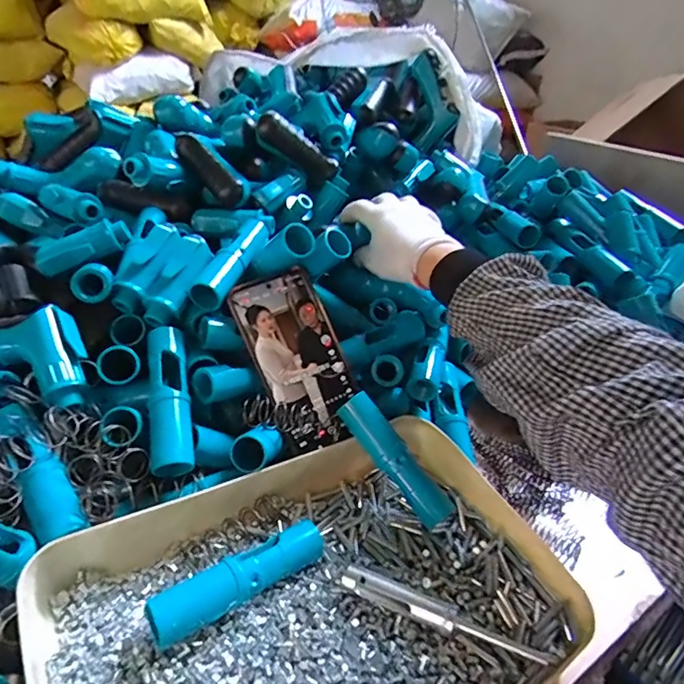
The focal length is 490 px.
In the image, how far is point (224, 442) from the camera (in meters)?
0.393

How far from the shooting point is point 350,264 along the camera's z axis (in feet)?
1.775

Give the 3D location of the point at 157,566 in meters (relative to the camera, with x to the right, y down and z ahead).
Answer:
(-0.134, 0.163, 0.352)

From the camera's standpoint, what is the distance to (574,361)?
29.9 centimetres

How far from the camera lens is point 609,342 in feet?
0.959

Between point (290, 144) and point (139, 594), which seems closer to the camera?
point (139, 594)

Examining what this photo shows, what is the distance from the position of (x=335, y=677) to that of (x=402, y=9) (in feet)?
7.825

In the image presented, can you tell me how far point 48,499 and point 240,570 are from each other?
0.137 metres

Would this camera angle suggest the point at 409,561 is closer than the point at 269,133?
Yes

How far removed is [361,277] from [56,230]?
1.125ft

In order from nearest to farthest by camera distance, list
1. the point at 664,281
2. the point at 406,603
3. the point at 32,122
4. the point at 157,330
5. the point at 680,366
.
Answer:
the point at 680,366 → the point at 406,603 → the point at 157,330 → the point at 664,281 → the point at 32,122

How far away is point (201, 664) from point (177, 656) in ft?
0.059

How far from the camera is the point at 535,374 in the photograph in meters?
0.311

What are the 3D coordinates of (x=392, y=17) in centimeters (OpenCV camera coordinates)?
(21.6, -139.5, 208.2)

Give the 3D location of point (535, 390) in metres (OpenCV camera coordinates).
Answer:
(0.124, 0.031, 0.311)

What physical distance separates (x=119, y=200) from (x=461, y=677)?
1.788ft

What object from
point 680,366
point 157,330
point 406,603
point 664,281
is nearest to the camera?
point 680,366

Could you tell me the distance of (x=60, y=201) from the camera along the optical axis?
51.8cm

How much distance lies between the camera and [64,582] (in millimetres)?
326

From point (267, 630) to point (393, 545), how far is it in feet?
0.379

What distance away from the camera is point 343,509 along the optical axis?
416mm

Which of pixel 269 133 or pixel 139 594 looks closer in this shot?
pixel 139 594

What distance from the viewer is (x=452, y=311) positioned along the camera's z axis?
0.394 metres
